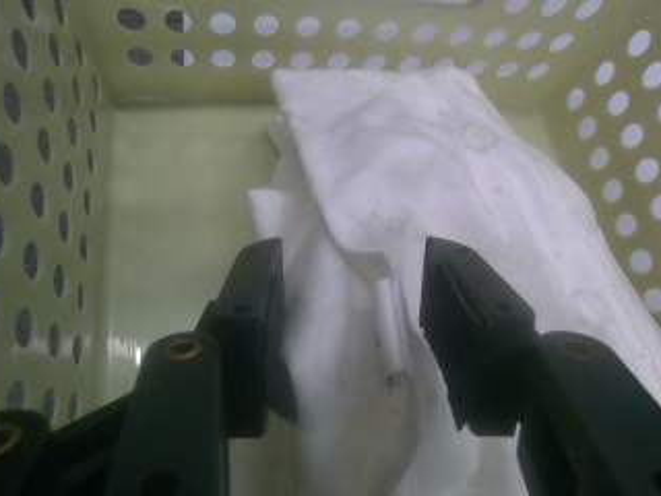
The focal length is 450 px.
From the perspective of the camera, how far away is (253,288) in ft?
0.27

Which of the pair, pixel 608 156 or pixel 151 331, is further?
pixel 608 156

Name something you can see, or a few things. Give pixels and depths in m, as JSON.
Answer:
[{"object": "basket", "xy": [160, 176], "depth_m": 0.168}, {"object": "white cloth", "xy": [449, 187], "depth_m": 0.127}]

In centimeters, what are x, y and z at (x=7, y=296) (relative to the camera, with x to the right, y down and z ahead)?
(-6.5, 1.0, 8.6)

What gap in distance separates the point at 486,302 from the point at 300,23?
0.13 meters

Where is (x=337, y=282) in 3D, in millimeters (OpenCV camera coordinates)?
(1, 7, 98)

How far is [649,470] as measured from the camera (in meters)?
0.05

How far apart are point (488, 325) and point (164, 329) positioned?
0.11 m

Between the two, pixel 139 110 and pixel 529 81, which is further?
pixel 529 81

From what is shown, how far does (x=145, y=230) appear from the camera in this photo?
16.0 cm

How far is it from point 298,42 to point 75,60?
7.6 centimetres

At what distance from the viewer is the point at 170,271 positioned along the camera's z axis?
0.515ft

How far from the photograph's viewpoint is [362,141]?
0.12 m

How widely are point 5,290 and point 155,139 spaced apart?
0.10m

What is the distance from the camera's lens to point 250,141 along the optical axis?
0.18 metres

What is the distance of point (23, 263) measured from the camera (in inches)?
3.68

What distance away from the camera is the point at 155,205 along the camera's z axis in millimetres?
164

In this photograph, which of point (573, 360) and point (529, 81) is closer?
point (573, 360)
